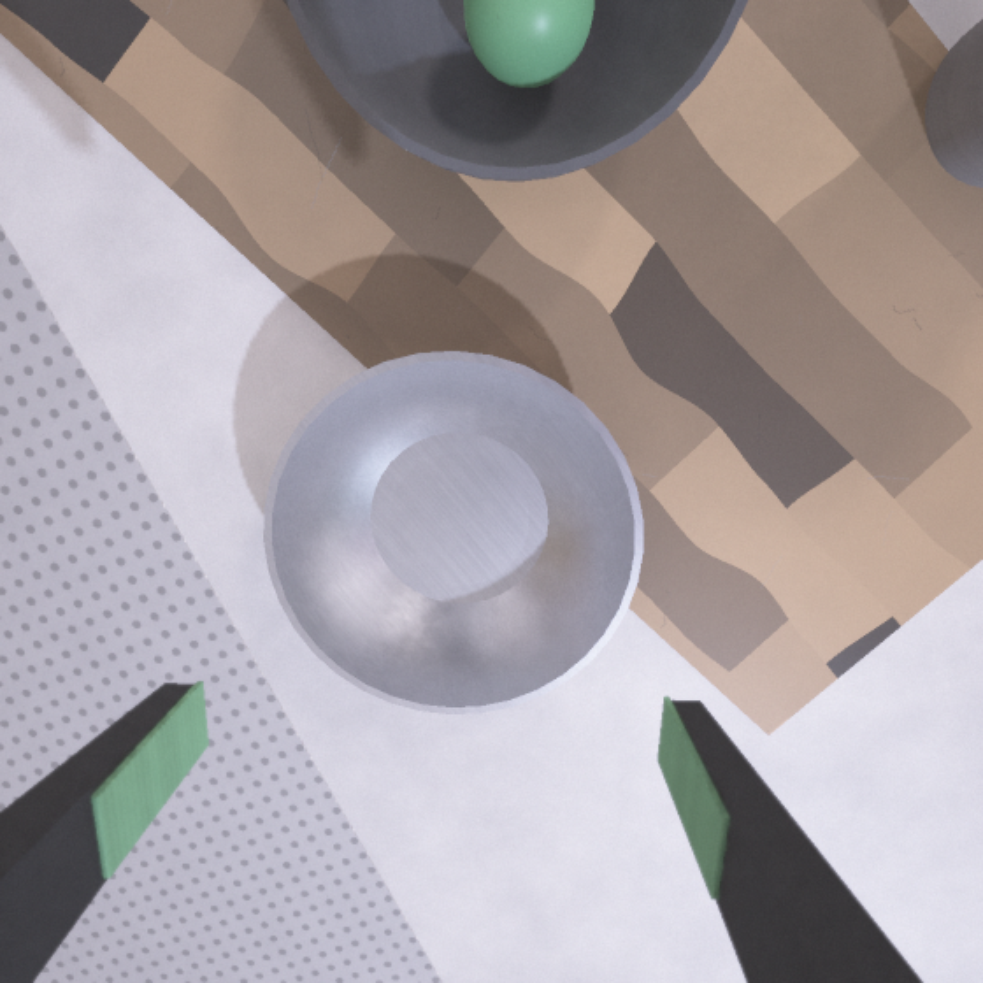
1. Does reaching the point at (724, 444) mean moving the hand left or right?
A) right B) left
A) right
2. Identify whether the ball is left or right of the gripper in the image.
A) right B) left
A) right
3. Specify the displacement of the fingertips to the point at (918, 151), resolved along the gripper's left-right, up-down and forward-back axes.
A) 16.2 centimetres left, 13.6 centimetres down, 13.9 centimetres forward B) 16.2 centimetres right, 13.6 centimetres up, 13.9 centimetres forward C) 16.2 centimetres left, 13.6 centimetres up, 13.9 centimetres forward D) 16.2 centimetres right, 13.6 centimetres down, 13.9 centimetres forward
B) 16.2 centimetres right, 13.6 centimetres up, 13.9 centimetres forward
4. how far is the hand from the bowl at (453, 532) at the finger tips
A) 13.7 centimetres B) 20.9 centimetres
A) 13.7 centimetres
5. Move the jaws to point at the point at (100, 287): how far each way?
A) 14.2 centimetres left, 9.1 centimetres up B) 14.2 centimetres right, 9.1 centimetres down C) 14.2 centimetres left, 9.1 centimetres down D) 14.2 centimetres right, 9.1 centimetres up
A) 14.2 centimetres left, 9.1 centimetres up
